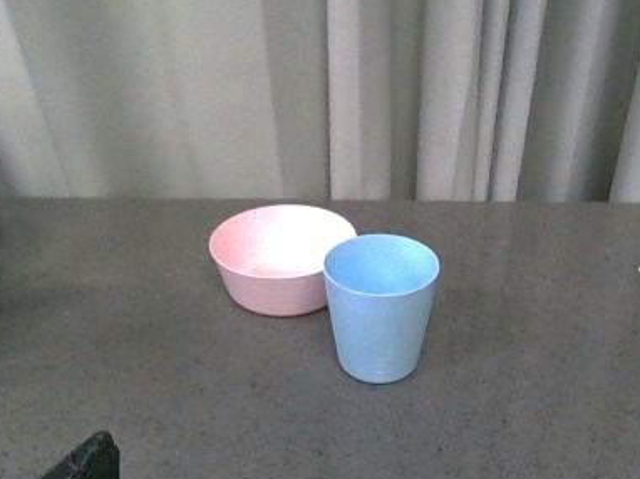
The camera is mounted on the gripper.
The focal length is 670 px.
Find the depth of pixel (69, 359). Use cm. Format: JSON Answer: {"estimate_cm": 48.9}
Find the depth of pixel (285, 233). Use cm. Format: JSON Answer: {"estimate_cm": 60.7}
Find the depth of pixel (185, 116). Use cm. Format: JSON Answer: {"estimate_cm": 70.4}
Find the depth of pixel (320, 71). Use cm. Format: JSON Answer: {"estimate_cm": 66.5}
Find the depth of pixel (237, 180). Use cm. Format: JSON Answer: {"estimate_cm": 73.3}
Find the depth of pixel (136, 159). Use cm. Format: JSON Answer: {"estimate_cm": 74.1}
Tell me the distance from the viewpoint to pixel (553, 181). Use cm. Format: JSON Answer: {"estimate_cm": 71.6}
